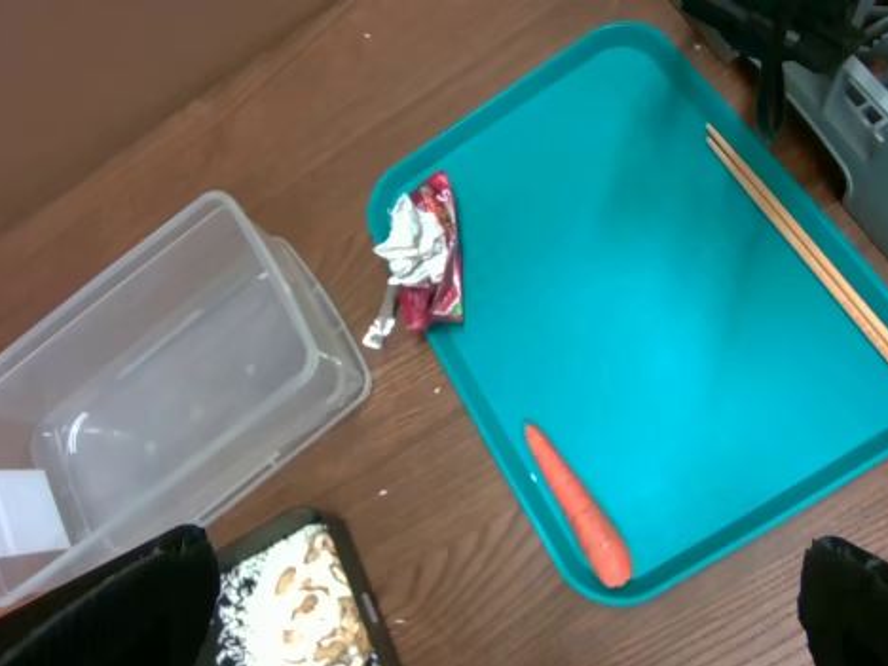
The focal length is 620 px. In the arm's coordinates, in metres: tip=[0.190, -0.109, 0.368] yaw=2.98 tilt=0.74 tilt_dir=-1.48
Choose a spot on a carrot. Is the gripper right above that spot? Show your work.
Carrot: pixel (598, 539)
Going straight down, the gripper lands at: (620, 517)
Error right in the picture ≈ -0.014 m
Error up in the picture ≈ -0.015 m
Picture right, in the arm's axes = (cos(yaw), sin(yaw)) = (cos(2.98), sin(2.98)) = (-0.987, 0.161)
Picture up, in the arm's axes = (-sin(yaw), cos(yaw)) = (-0.161, -0.987)
Move = error right * picture right + error up * picture up = -0.014 * (-0.987, 0.161) + (-0.015) * (-0.161, -0.987) = (0.016, 0.013) m
Target = tip + move = (0.190, -0.109) + (0.016, 0.013) = (0.206, -0.096) m
Distance to move = sqrt(0.016^2 + 0.013^2) = 0.021 m
Lined up (within 0.02 m)? 0.021 >= 0.02, so no
